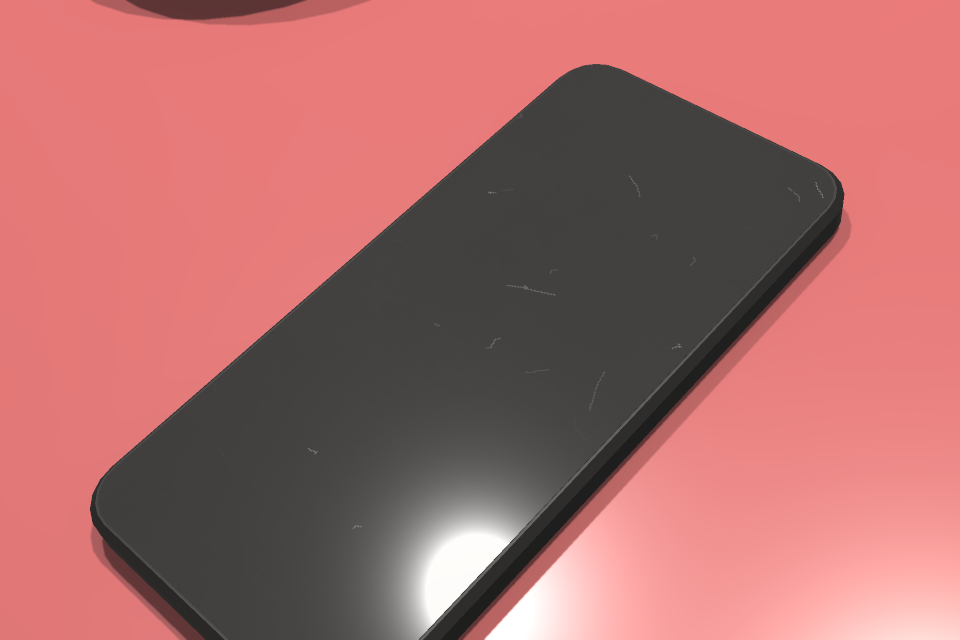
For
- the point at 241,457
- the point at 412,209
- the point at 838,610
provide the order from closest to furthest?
1. the point at 838,610
2. the point at 241,457
3. the point at 412,209

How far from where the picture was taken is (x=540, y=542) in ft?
0.69

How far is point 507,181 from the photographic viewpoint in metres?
0.26

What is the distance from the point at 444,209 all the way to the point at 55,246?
87mm

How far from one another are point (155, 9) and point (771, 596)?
0.703ft

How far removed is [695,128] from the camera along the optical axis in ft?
0.84

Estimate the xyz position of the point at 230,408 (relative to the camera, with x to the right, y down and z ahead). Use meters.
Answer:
(-0.045, 0.016, 0.230)

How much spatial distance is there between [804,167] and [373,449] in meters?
0.10

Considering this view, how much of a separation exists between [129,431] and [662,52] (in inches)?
5.61

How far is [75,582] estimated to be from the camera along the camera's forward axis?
0.727 feet

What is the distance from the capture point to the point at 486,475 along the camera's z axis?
0.21 meters

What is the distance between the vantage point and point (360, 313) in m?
0.24

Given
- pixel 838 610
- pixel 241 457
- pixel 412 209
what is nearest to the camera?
pixel 838 610

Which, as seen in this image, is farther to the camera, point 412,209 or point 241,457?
point 412,209

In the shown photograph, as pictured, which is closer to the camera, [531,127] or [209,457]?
[209,457]

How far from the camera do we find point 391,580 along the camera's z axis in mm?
204

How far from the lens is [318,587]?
0.673 feet

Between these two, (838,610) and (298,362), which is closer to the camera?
(838,610)

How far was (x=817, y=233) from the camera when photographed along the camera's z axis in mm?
238

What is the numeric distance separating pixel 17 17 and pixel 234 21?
0.06 m

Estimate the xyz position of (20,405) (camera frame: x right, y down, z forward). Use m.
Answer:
(-0.090, 0.017, 0.248)

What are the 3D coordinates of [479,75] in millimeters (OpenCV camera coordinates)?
(0, -56, 289)

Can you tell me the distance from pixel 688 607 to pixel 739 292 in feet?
0.20
